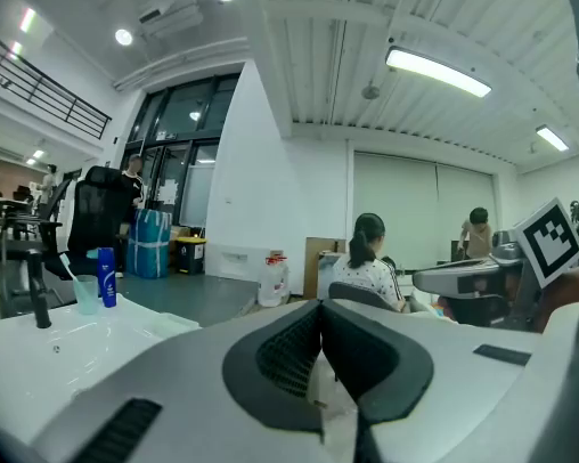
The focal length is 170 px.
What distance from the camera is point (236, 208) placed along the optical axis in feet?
9.05

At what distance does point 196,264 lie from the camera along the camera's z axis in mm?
2541

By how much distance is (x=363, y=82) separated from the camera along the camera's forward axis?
1494 millimetres

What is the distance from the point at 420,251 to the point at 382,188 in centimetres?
132.1

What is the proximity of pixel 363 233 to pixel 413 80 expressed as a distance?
81.03 inches

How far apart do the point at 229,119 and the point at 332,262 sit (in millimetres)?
3097

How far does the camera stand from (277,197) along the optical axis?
2.68 m

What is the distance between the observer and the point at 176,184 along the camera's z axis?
10.800ft

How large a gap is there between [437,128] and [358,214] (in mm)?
2060

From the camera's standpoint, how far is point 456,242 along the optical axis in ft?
6.76

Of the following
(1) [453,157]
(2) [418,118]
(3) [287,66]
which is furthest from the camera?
(1) [453,157]

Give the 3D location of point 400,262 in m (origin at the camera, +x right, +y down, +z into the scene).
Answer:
(1.866, 0.572, 2.545)

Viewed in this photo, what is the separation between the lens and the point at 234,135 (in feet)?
9.21

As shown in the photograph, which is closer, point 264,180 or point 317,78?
point 317,78

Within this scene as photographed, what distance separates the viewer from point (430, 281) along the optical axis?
150 millimetres

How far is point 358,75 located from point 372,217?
1.79m

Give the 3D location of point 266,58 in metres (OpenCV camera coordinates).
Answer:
(-0.288, -1.611, 1.185)

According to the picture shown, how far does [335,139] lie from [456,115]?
2.00 m

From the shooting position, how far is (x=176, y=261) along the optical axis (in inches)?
98.04

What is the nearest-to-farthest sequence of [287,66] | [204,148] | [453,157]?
1. [287,66]
2. [453,157]
3. [204,148]

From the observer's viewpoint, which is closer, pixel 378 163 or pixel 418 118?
pixel 418 118

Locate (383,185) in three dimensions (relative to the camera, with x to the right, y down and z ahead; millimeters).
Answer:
(1599, -784, 2592)

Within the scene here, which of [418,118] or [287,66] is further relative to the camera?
[418,118]
